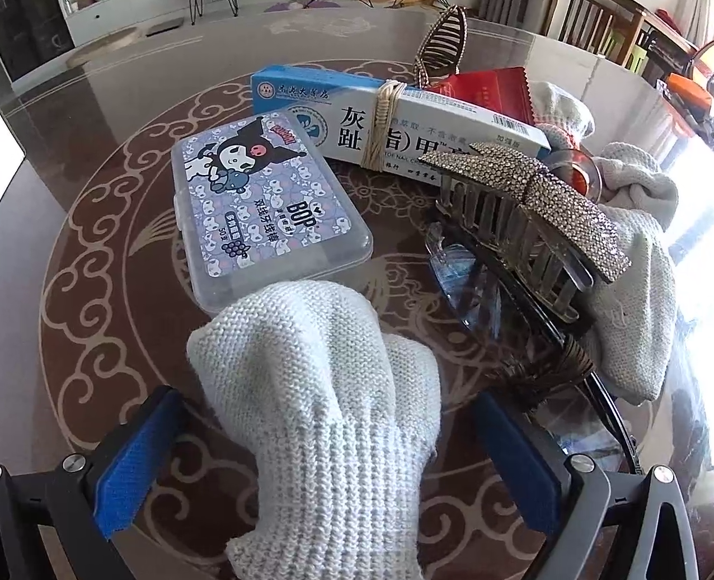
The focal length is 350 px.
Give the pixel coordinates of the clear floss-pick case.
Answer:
(268, 205)

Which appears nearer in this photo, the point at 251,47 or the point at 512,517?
the point at 512,517

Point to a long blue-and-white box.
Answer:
(397,128)

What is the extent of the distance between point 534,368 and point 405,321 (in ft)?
0.171

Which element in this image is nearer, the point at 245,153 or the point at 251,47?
the point at 245,153

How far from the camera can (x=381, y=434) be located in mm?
77

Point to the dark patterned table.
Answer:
(0,295)

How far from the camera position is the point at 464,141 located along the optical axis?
14.0cm

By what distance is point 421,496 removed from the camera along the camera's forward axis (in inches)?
3.96

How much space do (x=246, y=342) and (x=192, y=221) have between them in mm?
55

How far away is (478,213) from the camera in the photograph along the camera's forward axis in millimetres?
122

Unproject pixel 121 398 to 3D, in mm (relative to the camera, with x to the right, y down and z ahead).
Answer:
(-90, 43, 106)

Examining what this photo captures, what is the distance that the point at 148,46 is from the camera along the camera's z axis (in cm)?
28.1

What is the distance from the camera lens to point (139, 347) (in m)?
0.117

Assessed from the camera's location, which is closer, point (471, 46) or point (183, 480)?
point (183, 480)

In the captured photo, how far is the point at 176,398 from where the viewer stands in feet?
0.336

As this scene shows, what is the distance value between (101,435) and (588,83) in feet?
1.772

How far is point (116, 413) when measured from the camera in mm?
103

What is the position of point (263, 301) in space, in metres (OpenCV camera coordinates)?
(-0.023, 0.003, 0.083)

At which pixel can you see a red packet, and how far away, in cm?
(492, 90), 15.0 cm

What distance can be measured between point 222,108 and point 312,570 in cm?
24.7
